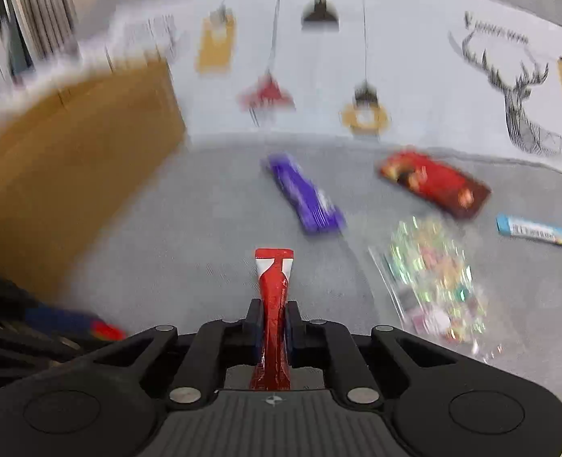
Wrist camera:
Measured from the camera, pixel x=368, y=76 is thirty-six centimetres away.
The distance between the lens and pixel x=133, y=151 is thirty-one centimetres.
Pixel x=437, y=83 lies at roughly thirty-four centimetres from the camera.
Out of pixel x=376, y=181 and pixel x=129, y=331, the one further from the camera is pixel x=376, y=181.
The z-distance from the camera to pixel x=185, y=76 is forty-three centimetres.
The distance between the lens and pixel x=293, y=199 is twenty-six centimetres.
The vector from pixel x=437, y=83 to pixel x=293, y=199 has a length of twenty-eight centimetres.
